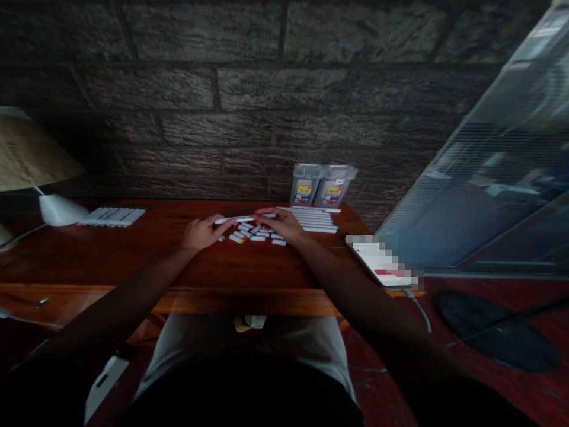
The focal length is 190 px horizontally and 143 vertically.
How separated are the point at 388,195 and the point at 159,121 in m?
0.754

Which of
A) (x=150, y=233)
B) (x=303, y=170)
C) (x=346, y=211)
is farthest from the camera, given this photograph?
(x=346, y=211)

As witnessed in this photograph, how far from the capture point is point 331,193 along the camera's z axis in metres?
0.580

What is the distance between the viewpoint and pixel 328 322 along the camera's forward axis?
0.458m

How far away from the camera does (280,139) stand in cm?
52.1

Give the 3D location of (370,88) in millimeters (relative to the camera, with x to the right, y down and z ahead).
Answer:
(186, -373, 470)

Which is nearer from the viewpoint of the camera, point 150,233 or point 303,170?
point 150,233

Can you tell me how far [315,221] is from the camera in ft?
1.746

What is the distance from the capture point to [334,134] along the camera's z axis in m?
0.533

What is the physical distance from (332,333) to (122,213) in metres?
0.660

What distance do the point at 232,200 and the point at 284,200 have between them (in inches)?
7.17

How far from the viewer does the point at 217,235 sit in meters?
0.396

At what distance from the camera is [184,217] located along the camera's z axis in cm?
50.0

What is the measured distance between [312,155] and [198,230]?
1.380 feet

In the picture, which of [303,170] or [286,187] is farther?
[286,187]

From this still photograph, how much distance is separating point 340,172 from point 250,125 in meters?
0.287

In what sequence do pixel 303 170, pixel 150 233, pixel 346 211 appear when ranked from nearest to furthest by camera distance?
pixel 150 233 → pixel 303 170 → pixel 346 211

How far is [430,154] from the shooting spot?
61.4cm

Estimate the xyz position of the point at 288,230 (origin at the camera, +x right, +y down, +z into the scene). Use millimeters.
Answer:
(5, 47, 398)

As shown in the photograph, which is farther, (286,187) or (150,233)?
(286,187)

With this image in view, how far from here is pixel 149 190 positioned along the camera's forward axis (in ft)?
1.889

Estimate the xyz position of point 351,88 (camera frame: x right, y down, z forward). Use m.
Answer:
(0.146, -0.374, 0.464)

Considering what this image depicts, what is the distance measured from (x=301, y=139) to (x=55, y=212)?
68.8 centimetres
